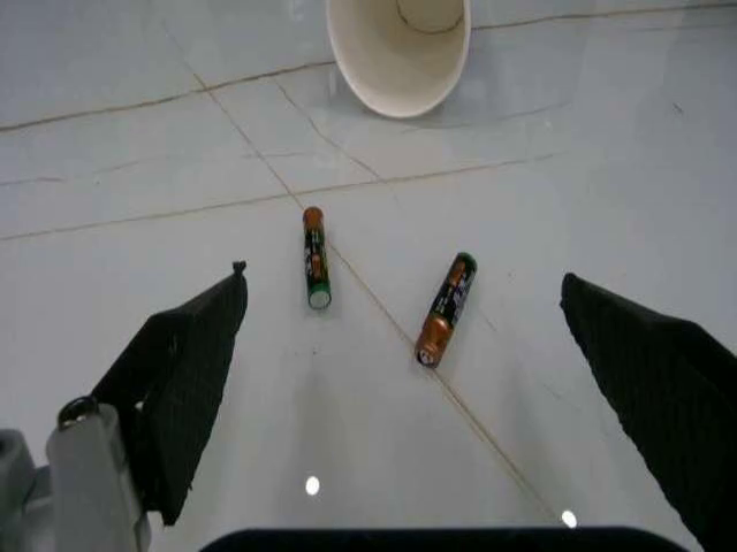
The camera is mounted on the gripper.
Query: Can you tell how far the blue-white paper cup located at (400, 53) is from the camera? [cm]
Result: Approximately 28 centimetres.
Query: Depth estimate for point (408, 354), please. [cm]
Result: Approximately 15 centimetres.
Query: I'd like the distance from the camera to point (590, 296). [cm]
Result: Approximately 10 centimetres.
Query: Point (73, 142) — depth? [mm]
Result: Approximately 253 millimetres.
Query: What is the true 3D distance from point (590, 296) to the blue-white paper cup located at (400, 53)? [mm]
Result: Approximately 222 millimetres.
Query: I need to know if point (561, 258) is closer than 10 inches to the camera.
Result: Yes.
